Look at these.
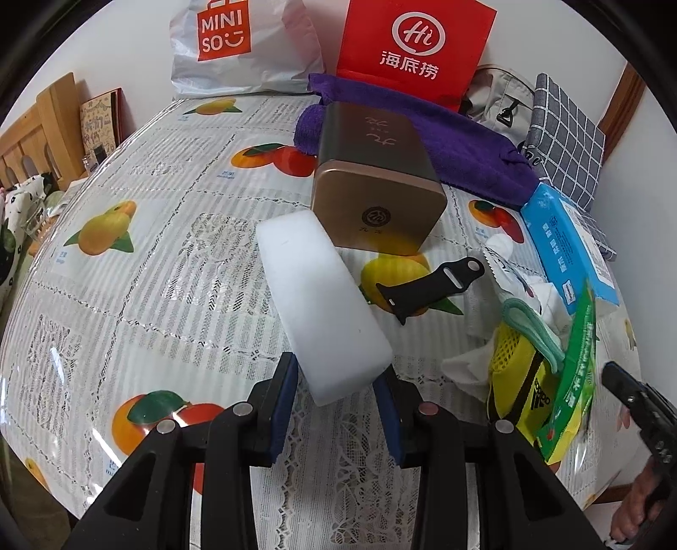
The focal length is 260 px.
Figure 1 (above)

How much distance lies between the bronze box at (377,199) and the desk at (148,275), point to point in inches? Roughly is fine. 6 inches
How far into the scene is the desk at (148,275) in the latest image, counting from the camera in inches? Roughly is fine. 6 inches
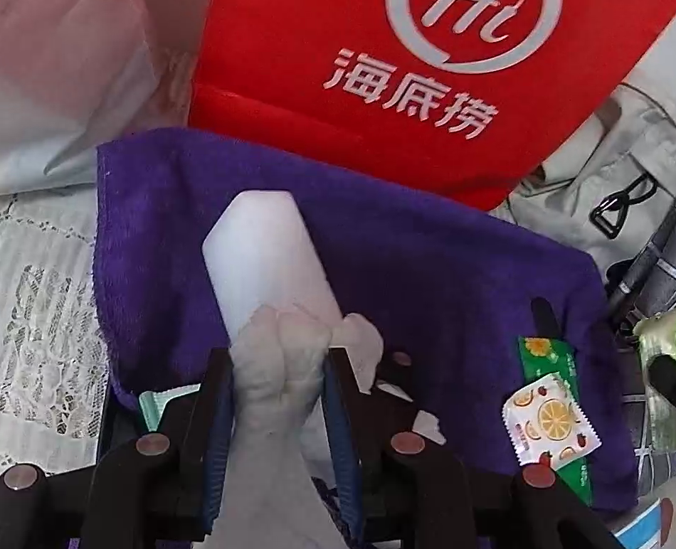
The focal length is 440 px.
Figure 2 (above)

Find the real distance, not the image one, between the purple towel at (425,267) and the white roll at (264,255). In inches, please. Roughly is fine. 5 inches
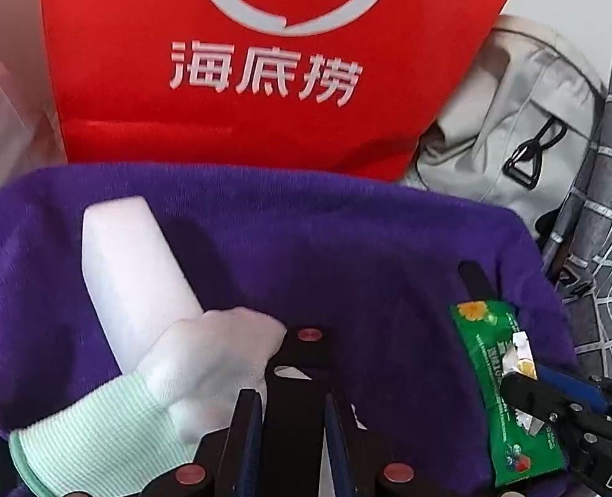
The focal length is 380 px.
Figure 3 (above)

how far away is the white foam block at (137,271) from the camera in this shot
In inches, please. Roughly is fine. 5 inches
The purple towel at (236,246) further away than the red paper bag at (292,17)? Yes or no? Yes
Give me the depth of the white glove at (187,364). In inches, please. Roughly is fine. 4 inches
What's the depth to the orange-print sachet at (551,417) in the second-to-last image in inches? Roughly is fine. 10 inches
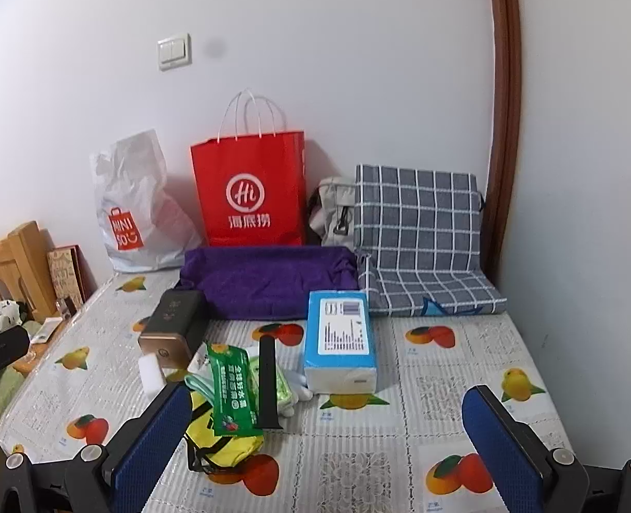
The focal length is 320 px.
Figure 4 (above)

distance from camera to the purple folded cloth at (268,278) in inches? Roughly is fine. 25 inches
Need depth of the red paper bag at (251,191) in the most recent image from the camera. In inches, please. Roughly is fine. 26 inches
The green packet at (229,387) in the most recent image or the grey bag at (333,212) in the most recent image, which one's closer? The green packet
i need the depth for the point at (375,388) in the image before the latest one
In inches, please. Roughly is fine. 7 inches
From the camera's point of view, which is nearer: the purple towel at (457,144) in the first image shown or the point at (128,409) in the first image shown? The point at (128,409) in the first image shown
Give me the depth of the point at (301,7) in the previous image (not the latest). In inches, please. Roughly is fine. 6 inches
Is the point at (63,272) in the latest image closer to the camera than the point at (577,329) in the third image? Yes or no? No
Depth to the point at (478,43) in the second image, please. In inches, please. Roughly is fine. 7 inches
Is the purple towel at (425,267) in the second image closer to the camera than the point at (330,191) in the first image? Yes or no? No
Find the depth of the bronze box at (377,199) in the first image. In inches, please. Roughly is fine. 6 inches
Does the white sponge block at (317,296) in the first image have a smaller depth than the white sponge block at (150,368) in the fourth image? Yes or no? Yes
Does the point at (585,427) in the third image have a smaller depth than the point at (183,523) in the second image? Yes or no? No
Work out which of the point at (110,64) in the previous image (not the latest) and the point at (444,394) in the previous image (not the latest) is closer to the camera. The point at (110,64) in the previous image (not the latest)
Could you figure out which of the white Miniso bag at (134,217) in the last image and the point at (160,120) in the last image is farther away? The point at (160,120) in the last image
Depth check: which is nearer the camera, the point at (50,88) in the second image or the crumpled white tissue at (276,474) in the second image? The crumpled white tissue at (276,474) in the second image
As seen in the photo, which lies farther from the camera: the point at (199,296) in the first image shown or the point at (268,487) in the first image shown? The point at (199,296) in the first image shown
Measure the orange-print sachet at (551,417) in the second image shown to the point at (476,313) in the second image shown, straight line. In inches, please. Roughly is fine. 3 inches
